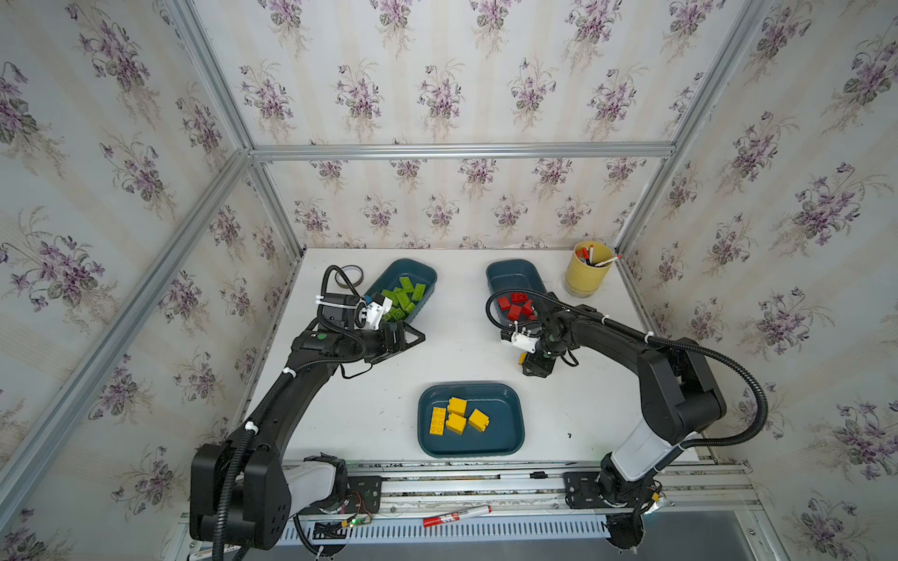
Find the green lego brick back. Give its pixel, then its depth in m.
(405, 282), 1.122 m
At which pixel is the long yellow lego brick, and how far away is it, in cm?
(438, 415), 84.7 cm
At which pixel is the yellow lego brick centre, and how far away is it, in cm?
(457, 405), 85.1 cm
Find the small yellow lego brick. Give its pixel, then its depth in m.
(456, 423), 0.822 m
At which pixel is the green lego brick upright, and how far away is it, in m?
(417, 293), 1.095 m
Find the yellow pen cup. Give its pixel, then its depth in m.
(582, 277), 1.025 m
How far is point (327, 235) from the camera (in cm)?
122.4
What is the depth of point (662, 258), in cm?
108.7
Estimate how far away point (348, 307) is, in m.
0.661
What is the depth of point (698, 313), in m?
0.938
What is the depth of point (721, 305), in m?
0.861
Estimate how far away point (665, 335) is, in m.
1.065
